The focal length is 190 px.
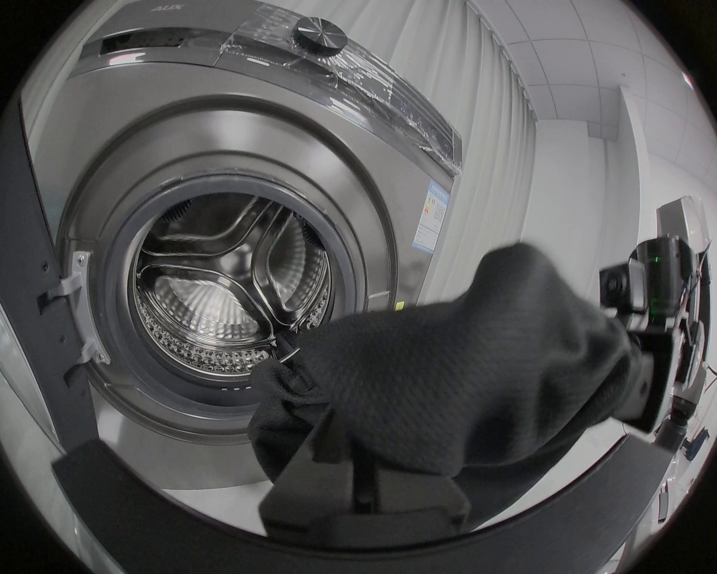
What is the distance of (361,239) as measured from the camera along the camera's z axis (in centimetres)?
25.6

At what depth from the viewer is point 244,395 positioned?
26.3cm

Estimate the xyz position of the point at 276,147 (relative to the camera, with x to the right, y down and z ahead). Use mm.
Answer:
(-82, -140, 160)

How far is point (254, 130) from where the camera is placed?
142 millimetres

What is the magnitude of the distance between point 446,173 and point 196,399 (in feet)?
1.74

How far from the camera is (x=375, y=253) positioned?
275mm

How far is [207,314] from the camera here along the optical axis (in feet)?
1.32

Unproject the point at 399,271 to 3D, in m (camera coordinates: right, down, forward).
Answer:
(0.066, -0.024, 0.306)

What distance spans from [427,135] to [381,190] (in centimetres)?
11.9

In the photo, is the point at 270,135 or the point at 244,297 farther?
the point at 244,297

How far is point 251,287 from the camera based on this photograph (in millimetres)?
465

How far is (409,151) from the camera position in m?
0.23

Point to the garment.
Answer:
[463,373]

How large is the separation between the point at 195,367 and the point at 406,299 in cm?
39.0

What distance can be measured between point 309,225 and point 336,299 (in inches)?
4.63

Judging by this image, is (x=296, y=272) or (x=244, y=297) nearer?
(x=244, y=297)

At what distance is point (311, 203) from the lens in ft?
0.65
